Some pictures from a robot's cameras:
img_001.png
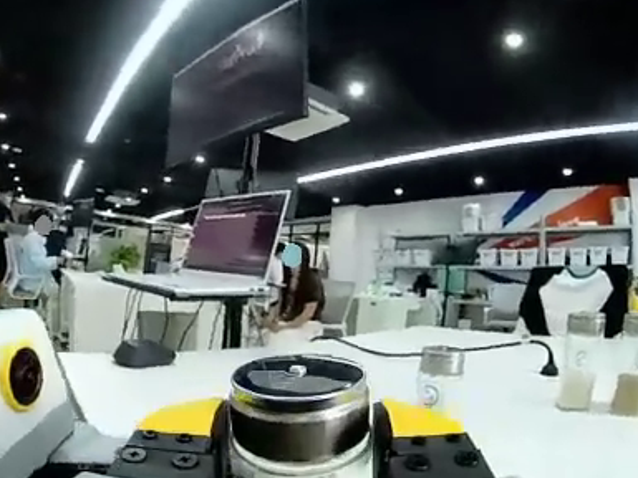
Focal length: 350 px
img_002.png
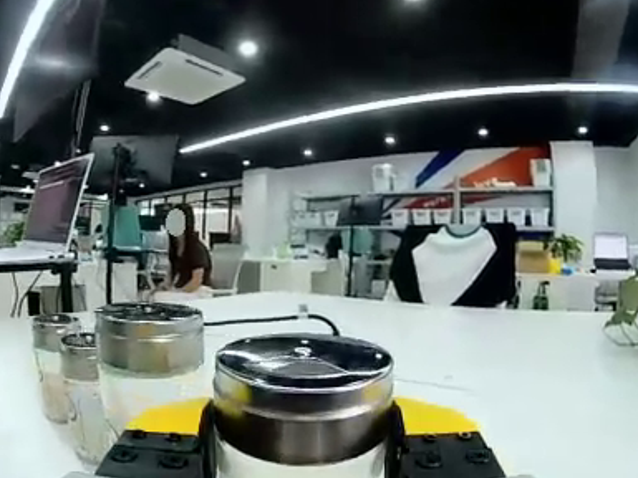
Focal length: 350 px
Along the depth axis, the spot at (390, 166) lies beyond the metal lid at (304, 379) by 5.3m.
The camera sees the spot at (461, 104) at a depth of 4.3m.
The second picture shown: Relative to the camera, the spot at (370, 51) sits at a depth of 3.2m.
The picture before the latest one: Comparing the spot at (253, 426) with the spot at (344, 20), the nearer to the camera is the spot at (253, 426).
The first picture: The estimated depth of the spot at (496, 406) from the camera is 0.4m.
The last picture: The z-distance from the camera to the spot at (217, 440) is 0.1m.
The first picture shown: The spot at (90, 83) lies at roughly 3.1m from the camera.
